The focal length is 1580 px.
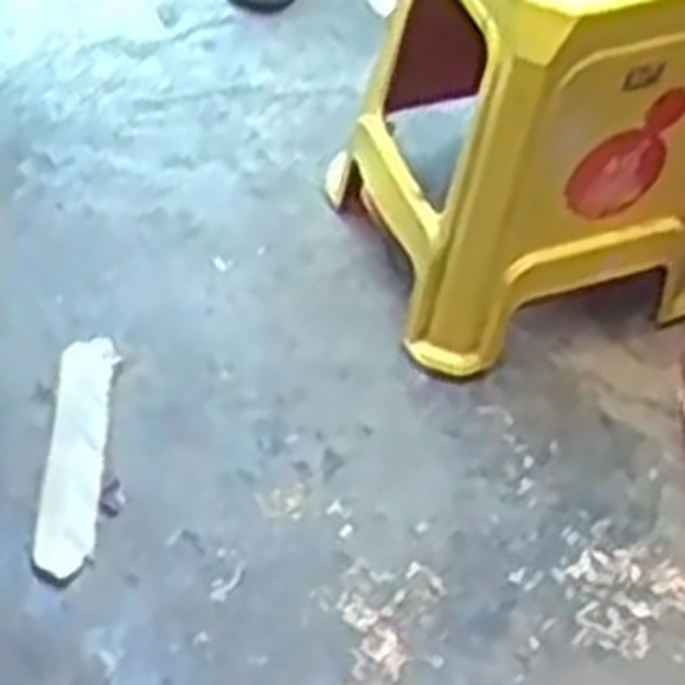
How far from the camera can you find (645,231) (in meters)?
1.756

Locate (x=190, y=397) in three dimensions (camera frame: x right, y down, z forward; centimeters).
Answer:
(-17.1, 6.2, 177.3)

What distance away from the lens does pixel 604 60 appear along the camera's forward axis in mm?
1595

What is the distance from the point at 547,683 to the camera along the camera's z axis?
163.2cm

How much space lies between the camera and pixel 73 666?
1.553m

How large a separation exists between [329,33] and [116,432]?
2.020ft

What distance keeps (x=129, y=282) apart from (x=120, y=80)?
32.8 centimetres

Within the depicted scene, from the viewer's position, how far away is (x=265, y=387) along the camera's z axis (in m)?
1.809

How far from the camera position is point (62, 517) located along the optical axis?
164.5cm

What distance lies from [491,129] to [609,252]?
0.246m

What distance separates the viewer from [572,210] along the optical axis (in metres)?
1.702

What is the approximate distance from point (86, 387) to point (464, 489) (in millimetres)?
434

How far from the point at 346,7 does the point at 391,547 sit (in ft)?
2.363

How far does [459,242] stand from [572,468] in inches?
11.87

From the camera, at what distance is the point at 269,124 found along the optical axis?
1972mm

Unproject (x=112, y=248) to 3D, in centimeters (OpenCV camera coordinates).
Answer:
(-26.9, -10.9, 184.3)

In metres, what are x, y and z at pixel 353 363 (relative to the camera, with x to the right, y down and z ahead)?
(0.012, 0.025, 1.831)

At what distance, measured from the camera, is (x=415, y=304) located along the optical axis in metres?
1.785
